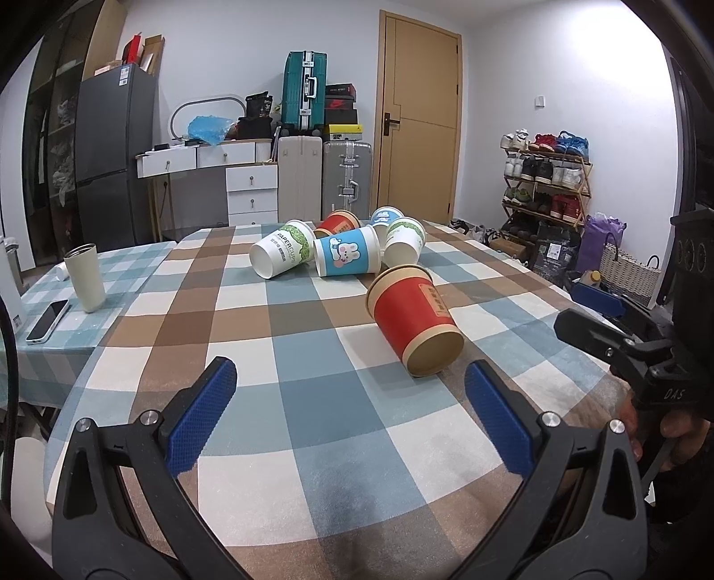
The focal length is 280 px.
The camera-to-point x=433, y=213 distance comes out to two hundred seventy-three centimetres.
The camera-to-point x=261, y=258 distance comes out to thirty-seven centimetres.
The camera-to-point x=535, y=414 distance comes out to seven centimetres.
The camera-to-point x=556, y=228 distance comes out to one hundred thirty-six centimetres.
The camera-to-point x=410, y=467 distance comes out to fourteen centimetres.
